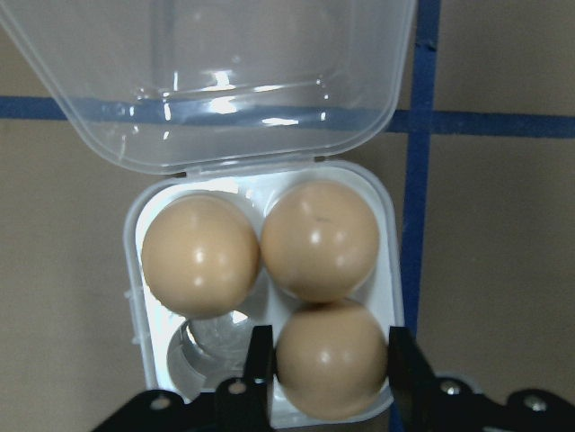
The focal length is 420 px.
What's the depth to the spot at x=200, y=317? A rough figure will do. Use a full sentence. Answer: The spot at x=200, y=317 appears at a camera distance of 14 cm.
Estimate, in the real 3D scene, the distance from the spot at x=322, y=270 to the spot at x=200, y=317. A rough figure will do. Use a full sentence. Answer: The segment joining the spot at x=322, y=270 and the spot at x=200, y=317 has a length of 4 cm.
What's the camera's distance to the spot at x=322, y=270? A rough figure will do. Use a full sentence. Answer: Seen from the camera, the spot at x=322, y=270 lies at a depth of 13 cm.
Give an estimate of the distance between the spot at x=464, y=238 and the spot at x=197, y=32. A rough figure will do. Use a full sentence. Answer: The distance from the spot at x=464, y=238 to the spot at x=197, y=32 is 15 cm.
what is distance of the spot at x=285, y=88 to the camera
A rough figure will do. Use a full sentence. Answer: From where the picture was taken, the spot at x=285, y=88 is about 18 cm away.
